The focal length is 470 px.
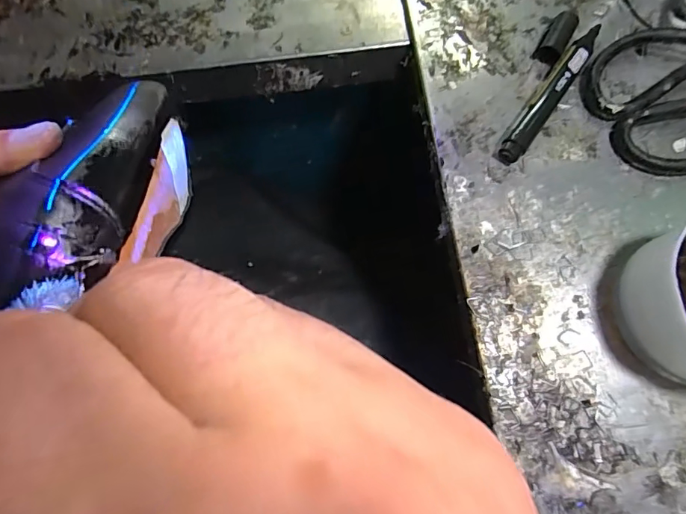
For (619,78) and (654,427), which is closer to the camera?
(654,427)

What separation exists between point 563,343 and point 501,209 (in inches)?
3.65

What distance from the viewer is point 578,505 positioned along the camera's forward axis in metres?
0.261

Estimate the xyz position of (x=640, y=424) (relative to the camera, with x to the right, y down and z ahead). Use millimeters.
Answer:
(173, 97, 272)

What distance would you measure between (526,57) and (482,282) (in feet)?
0.572

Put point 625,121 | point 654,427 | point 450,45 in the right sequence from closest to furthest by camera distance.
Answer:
point 654,427
point 625,121
point 450,45

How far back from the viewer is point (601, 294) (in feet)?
0.970

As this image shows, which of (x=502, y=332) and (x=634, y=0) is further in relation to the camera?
(x=634, y=0)

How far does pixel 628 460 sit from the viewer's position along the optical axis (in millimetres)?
267

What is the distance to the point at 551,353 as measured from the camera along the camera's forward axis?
0.937 feet

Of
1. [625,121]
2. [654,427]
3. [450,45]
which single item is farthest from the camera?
[450,45]

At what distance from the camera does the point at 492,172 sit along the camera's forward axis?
32.1 centimetres

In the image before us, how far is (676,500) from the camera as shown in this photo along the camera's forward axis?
26.1 cm

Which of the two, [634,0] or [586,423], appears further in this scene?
[634,0]

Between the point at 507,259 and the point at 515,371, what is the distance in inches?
2.77

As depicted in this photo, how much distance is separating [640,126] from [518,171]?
0.092m

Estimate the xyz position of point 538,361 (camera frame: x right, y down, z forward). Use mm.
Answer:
(119, 63, 284)

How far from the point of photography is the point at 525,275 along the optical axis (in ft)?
0.983

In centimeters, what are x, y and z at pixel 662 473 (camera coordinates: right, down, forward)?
(18.0, 12.2, 26.4)

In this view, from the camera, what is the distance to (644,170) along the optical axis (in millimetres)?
318

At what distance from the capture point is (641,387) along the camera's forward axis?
0.915ft

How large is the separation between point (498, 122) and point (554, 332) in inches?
5.84

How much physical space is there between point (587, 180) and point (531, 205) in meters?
0.043
